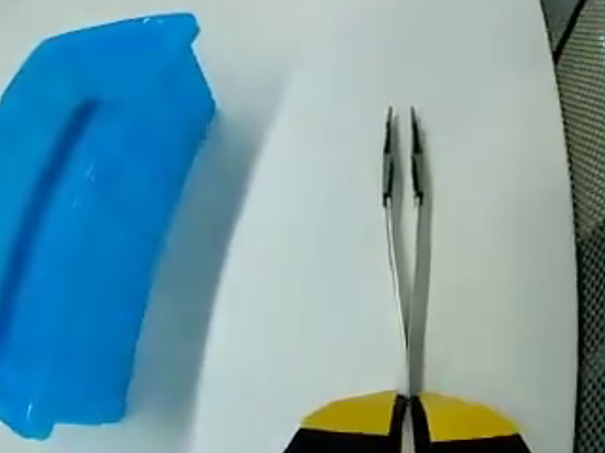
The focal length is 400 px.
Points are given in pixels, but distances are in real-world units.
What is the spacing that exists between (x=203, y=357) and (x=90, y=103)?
16.6 centimetres

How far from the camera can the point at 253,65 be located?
203 millimetres

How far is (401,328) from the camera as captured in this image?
0.434 feet

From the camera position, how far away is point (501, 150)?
0.501 feet

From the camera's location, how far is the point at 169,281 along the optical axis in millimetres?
158

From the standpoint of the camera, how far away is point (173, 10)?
249 mm

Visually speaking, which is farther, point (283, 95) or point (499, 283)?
point (283, 95)

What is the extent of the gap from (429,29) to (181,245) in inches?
6.61

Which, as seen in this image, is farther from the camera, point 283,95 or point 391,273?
point 283,95

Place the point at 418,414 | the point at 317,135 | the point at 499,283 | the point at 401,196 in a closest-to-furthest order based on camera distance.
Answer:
the point at 418,414 < the point at 499,283 < the point at 401,196 < the point at 317,135

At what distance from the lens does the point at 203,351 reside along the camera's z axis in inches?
5.64

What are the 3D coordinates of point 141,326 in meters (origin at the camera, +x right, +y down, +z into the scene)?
(-0.068, 0.040, 0.151)

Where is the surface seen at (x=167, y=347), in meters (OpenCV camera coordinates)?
(-0.055, 0.047, 0.147)

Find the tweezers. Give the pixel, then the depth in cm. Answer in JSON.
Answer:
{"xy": [420, 249], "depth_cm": 14.3}

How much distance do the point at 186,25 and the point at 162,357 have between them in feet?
0.430

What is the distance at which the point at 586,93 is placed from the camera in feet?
0.549

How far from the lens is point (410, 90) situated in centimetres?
17.5

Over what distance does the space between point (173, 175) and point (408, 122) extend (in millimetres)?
105
